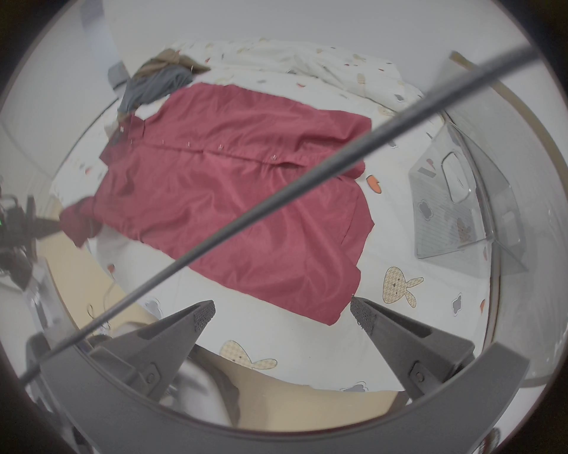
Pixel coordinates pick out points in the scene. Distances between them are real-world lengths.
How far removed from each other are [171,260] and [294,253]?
19.1cm

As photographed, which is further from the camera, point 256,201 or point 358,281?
point 256,201

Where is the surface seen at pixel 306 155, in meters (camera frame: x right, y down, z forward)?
(0.039, -0.125, 0.250)

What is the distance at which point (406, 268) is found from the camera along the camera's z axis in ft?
0.691

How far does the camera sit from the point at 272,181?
0.238 meters

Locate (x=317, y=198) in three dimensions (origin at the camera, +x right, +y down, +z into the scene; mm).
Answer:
(52, -45, 232)

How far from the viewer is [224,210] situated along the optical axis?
8.46 inches

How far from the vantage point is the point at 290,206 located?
0.701 ft

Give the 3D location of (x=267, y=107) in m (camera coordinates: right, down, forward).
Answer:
(-0.038, -0.286, 0.305)

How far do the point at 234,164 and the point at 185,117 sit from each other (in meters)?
0.254

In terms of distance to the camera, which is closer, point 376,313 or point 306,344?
point 376,313

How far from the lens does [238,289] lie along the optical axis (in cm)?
18.4

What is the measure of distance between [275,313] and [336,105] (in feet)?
1.701

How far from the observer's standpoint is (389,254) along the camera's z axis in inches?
8.58

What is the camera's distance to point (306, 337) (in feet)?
0.582

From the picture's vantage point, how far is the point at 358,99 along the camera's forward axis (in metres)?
0.382

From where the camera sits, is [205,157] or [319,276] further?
[205,157]

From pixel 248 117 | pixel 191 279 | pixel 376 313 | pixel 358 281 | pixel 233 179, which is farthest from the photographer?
pixel 248 117

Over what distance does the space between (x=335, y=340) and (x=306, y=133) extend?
0.334 metres

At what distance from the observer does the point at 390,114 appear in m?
0.370

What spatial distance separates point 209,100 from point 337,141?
0.344m

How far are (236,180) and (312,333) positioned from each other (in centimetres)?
25.0

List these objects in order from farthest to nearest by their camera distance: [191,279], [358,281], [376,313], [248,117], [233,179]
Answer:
[248,117]
[233,179]
[191,279]
[358,281]
[376,313]
